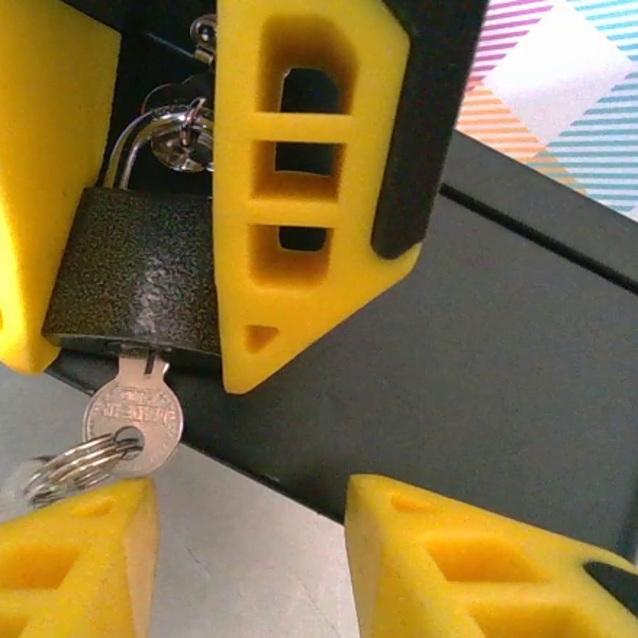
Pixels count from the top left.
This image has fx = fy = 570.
Operator: Find how much the silver key at (138, 402) is above or below the end effector axis, per the wrist camera. Use centimeters. Number only. Positive means down.
Robot: -1.6
Operator: What is the forward (approach-axis) distance from the jaw tips to the silver key at (138, 402) in centimeters? Number only.
Robot: 0.6
